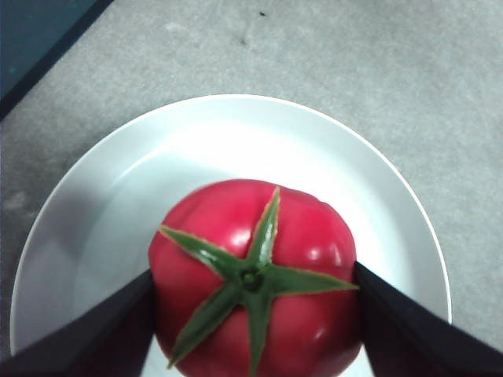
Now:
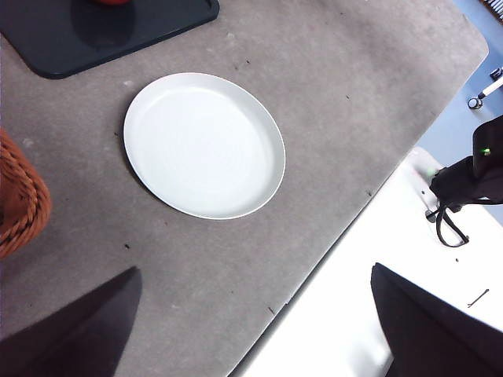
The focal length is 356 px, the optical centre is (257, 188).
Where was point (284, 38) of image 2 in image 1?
out of view
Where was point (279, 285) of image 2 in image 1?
out of view
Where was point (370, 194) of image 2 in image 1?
out of view
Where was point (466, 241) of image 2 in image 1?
out of view
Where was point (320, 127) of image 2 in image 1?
[467, 98]
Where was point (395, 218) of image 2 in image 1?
out of view
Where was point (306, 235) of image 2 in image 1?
out of view
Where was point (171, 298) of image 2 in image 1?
out of view
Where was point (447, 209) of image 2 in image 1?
out of view
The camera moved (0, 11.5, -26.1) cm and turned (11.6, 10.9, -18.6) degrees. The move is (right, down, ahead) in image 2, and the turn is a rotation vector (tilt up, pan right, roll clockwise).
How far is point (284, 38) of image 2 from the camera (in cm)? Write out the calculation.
In image 1: out of view, so can't triangulate
Estimated depth ≈ 55.1 cm
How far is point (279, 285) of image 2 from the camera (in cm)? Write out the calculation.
In image 1: out of view, so can't triangulate
Estimated depth ≈ 38.8 cm
